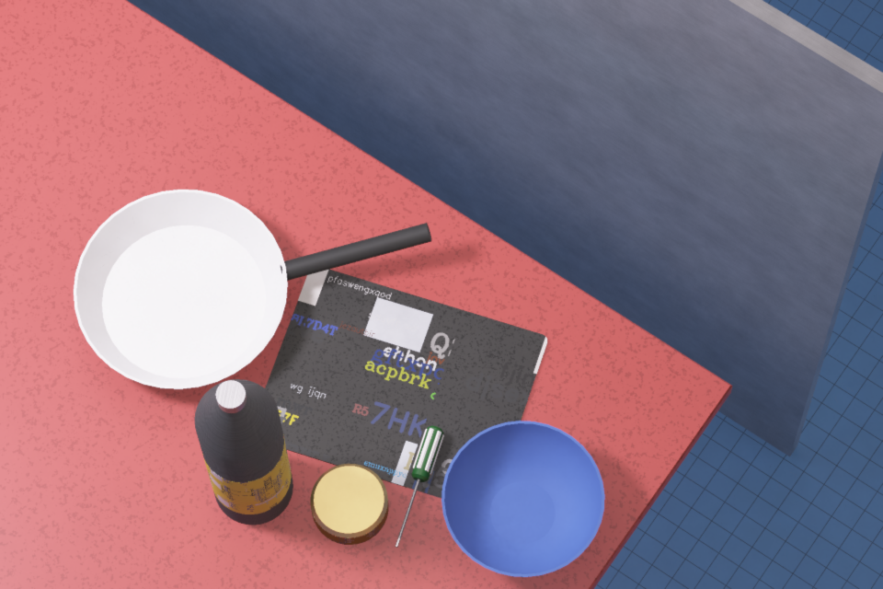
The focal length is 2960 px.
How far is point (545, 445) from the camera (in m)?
3.25
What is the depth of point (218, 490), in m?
3.19
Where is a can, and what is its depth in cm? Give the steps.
Position in the image: (349, 503)
Edge pixels: (349, 464), (349, 544)
Apparent size = 544 - 464 = 80 px
Physical size ~ 8.9 cm
Depth = focal length * physical size / apparent size = 2960 * 8.9 / 80 = 329.3 cm
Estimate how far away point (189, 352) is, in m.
3.33
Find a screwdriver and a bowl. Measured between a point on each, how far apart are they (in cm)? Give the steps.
Screwdriver: pixel (424, 464), depth ~ 325.9 cm
Bowl: pixel (522, 499), depth ~ 325.9 cm
Offset across the image ~ 11.5 cm
Depth offset = 325.9 - 325.9 = 0.0 cm
Straight-line distance = sqrt(offset across the image**2 + depth offset**2) = sqrt(11.5**2 + 0.0**2) = 11.5 cm
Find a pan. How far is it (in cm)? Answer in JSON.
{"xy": [194, 285], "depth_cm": 336.0}
